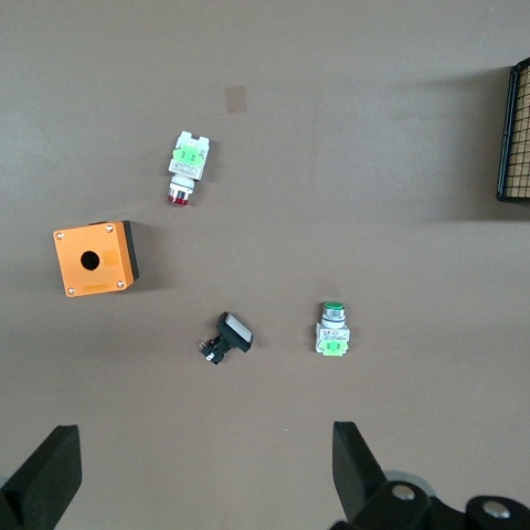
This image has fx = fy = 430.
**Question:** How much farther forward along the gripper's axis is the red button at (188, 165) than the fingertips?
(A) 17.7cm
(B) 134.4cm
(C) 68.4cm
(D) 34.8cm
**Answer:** D

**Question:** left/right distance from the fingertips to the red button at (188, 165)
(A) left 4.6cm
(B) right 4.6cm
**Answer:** A

